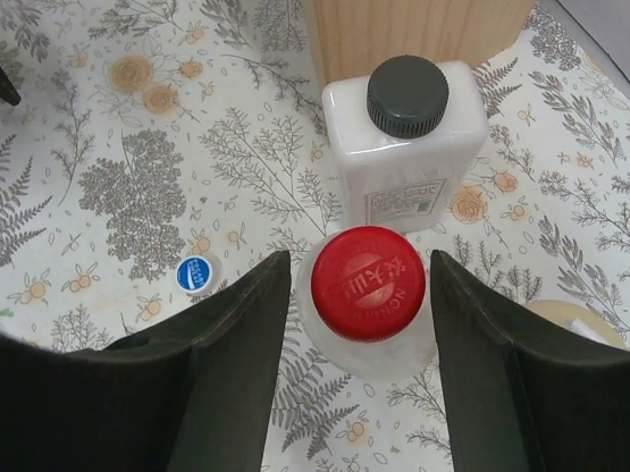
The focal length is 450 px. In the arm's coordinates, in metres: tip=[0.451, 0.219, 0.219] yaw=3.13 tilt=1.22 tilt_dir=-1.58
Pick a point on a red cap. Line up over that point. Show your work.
Red cap: at (369, 279)
Going straight down, the gripper lands at: (359, 261)
Gap right in the image ≈ 0.003 m
Gap up in the image ≈ -0.011 m
Image right, in the arm's axes = (cos(yaw), sin(yaw)) = (cos(3.13), sin(3.13)) = (-1.000, 0.012)
Image up, in the arm's axes = (-sin(yaw), cos(yaw)) = (-0.012, -1.000)
Move = gap right × image right + gap up × image up = 0.003 × (-1.000, 0.012) + (-0.011) × (-0.012, -1.000) = (-0.003, 0.011) m
New position = tip + move = (0.451, 0.219) + (-0.003, 0.011) = (0.448, 0.230) m
Distance to move = √((-0.003)² + 0.011²) = 0.011 m
Lined up before moving (within 0.02 m)? 0.011 < 0.02, so yes
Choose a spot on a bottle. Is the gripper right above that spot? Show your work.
Bottle: at (406, 125)
Going straight down, the gripper lands at: (359, 261)
Gap right in the image ≈ 0.019 m
Gap up in the image ≈ 0.064 m
Image right, in the arm's axes = (cos(yaw), sin(yaw)) = (cos(3.13), sin(3.13)) = (-1.000, 0.012)
Image up, in the arm's axes = (-sin(yaw), cos(yaw)) = (-0.012, -1.000)
Move = gap right × image right + gap up × image up = 0.019 × (-1.000, 0.012) + 0.064 × (-0.012, -1.000) = (-0.020, -0.064) m
New position = tip + move = (0.451, 0.219) + (-0.020, -0.064) = (0.431, 0.155) m
Distance to move = √((-0.020)² + (-0.064)²) = 0.067 m
Lined up (within 0.02 m)? 0.067 ≥ 0.02, so no
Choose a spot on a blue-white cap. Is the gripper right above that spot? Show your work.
Blue-white cap: at (195, 272)
Going straight down, the gripper lands at: (359, 261)
Gap right in the image ≈ -0.124 m
Gap up in the image ≈ 0.031 m, after correcting for the viewing angle (in raw pixels, the point is below the landing spot)
Image right, in the arm's axes = (cos(yaw), sin(yaw)) = (cos(3.13), sin(3.13)) = (-1.000, 0.012)
Image up, in the arm's axes = (-sin(yaw), cos(yaw)) = (-0.012, -1.000)
Move = gap right × image right + gap up × image up = -0.124 × (-1.000, 0.012) + 0.031 × (-0.012, -1.000) = (0.124, -0.032) m
New position = tip + move = (0.451, 0.219) + (0.124, -0.032) = (0.575, 0.187) m
Distance to move = √(0.124² + (-0.032)²) = 0.128 m
Lined up (within 0.02 m)? 0.128 ≥ 0.02, so no
